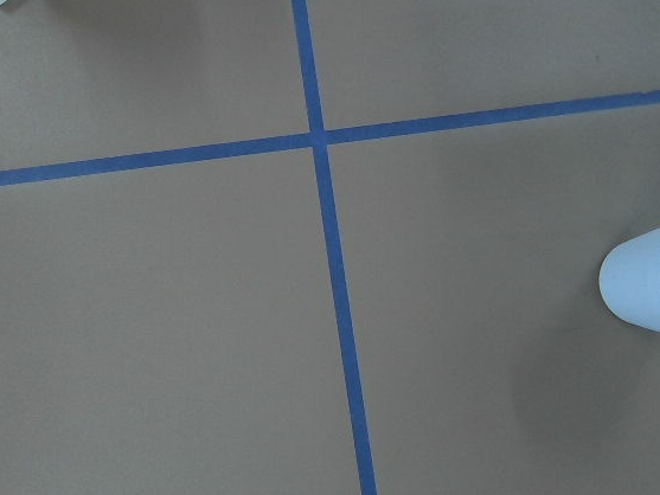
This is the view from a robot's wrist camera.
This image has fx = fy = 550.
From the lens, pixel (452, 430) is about 0.37 m away.
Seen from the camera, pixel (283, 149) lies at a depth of 0.38 m.
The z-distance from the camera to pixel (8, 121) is 0.36 m.
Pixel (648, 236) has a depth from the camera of 0.34 m.
